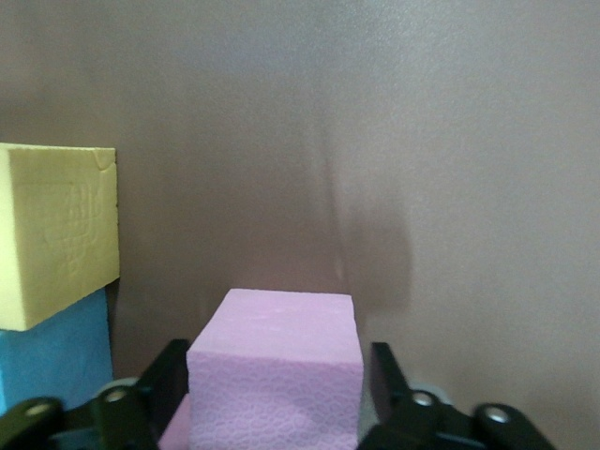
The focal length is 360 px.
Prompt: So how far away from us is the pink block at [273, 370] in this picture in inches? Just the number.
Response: 5

